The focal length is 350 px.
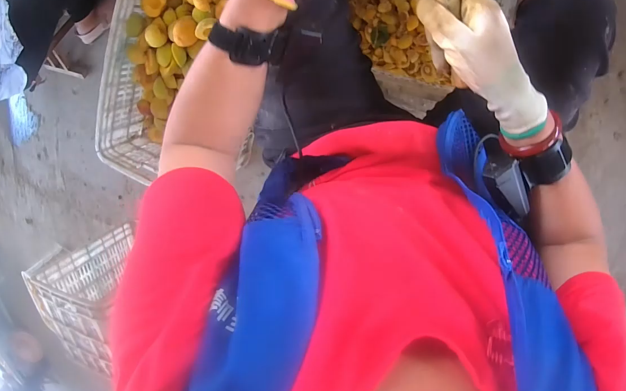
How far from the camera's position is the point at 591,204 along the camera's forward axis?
0.911 ft

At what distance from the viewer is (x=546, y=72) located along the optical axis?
33.8 cm

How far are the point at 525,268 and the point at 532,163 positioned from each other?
106 mm

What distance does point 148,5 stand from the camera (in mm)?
667

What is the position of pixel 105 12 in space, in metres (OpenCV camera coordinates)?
(-0.700, -0.538, 0.848)

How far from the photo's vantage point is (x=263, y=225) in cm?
25.3

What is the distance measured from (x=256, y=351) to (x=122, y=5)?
2.656 feet

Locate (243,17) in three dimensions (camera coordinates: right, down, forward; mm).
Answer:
(-68, -156, 278)

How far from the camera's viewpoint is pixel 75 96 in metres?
1.09

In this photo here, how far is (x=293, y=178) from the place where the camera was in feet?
1.26

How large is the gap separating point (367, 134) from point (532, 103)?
218mm

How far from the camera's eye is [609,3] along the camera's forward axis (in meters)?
0.26

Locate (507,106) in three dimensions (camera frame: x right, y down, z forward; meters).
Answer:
(0.164, -0.073, 0.252)

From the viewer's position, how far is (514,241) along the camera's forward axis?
264 mm

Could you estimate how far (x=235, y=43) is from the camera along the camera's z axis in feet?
0.94

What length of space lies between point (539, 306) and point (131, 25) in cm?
93.5
